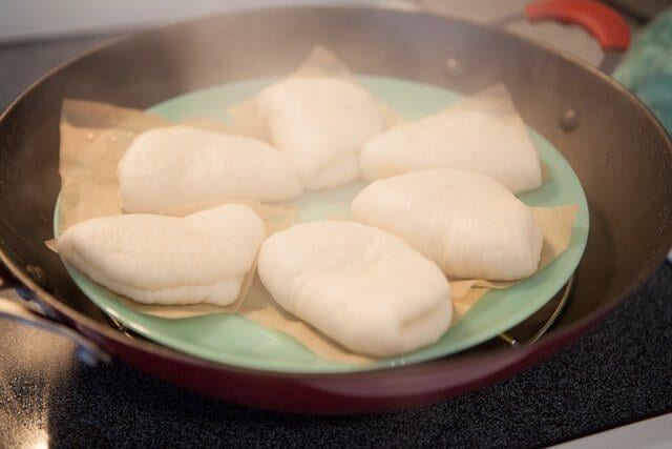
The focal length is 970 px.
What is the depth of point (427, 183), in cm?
50.6
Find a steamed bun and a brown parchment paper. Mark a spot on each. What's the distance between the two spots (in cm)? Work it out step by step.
Steamed bun: pixel (168, 254), depth ≈ 45.5 cm
Brown parchment paper: pixel (307, 68), depth ≈ 62.7 cm
Gap across the image ≈ 12.9 cm
Depth gap = 62.7 - 45.5 = 17.2 cm
Total distance = sqrt(gap across the image^2 + depth gap^2) = sqrt(12.9^2 + 17.2^2) = 21.5 cm
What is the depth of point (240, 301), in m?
0.464
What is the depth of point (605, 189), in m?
0.556
